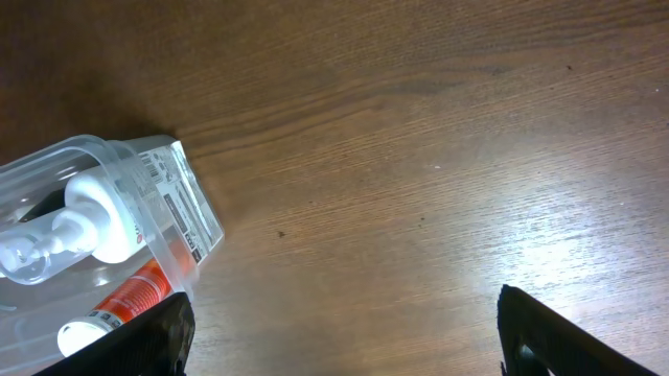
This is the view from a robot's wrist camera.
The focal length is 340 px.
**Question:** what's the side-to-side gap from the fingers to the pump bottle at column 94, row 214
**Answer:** 0.140 m to the left

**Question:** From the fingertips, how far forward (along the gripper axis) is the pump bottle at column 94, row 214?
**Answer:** about 0.101 m

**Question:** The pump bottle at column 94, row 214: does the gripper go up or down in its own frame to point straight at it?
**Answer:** down

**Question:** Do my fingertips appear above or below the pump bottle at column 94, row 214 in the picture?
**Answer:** below

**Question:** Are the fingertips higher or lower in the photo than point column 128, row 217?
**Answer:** lower

